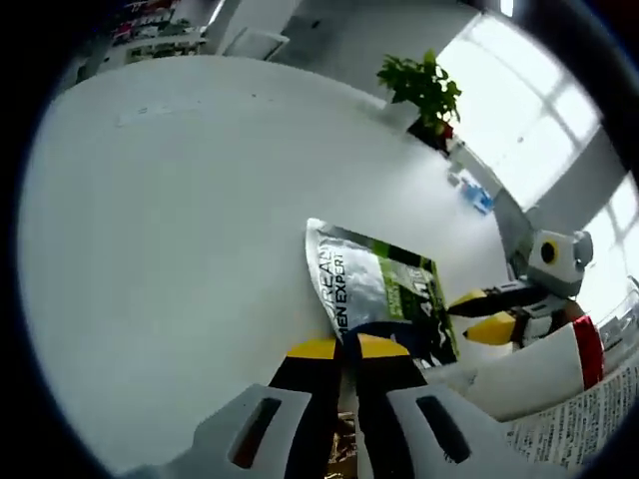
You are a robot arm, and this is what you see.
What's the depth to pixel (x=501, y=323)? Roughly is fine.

14 cm

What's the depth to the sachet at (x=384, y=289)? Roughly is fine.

17 cm

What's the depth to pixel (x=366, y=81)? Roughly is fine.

175 cm

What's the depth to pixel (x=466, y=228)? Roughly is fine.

42 cm

